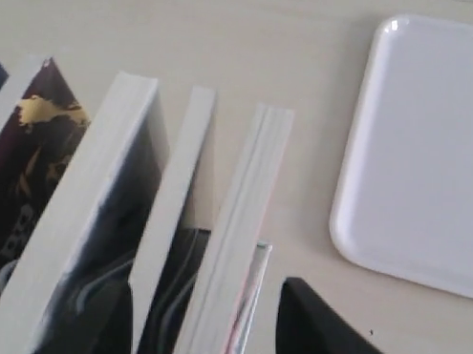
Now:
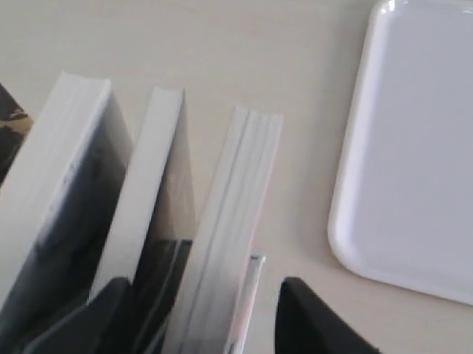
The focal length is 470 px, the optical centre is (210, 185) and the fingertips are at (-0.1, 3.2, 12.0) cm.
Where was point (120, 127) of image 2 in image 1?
[159, 123]
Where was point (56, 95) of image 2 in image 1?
[114, 90]
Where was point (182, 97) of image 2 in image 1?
[216, 96]
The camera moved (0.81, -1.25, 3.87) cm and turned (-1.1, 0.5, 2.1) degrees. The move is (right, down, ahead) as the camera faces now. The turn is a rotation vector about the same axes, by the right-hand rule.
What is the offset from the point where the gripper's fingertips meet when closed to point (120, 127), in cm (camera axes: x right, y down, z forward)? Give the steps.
Same point in image 1: (159, 123)
Lens distortion: small
With the camera's turn undone = (159, 123) rotated by (1.1, -0.5, -2.1) degrees = (152, 116)
Parallax in x = 152 - 120 = 32 px
Pixels from centre = 152 - 210 = -58 px
Depth = (focal length * move right - pixels from centre * move ahead) / parallax = (470 * 0.81 - (-58) * 3.87) / 32 = (380.7 - (-224.46)) / 32 = 605.16 / 32 = 18.9 cm
Right of the camera = (x - centre x) * depth / focal length = (120 - 210) * 18.9 / 470 = -3.6 cm
Down from the camera = (y - centre y) * depth / focal length = (127 - 185) * 18.9 / 470 = -2.3 cm
Offset = (right, down, depth) - fingertips = (-3.6, -2.3, 18.9) - (-0.1, 3.2, 12.0) = (-3.5, -5.5, 6.9) cm
Between the fingers? no
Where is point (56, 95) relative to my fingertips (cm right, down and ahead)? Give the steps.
Same point in image 1: (114, 90)
Lens distortion: small
With the camera's turn undone = (114, 90) rotated by (1.1, -0.5, -2.1) degrees = (106, 84)
Parallax in x = 106 - 56 = 50 px
Pixels from centre = 106 - 210 = -104 px
Depth = (focal length * move right - pixels from centre * move ahead) / parallax = (470 * 0.81 - (-104) * 3.87) / 50 = (380.7 - (-402.48)) / 50 = 783.18 / 50 = 15.7 cm
Right of the camera = (x - centre x) * depth / focal length = (56 - 210) * 15.7 / 470 = -5.1 cm
Down from the camera = (y - centre y) * depth / focal length = (95 - 185) * 15.7 / 470 = -3.0 cm
Offset = (right, down, depth) - fingertips = (-5.1, -3.0, 15.7) - (-0.1, 3.2, 12.0) = (-5.0, -6.2, 3.7) cm
Between the fingers? no
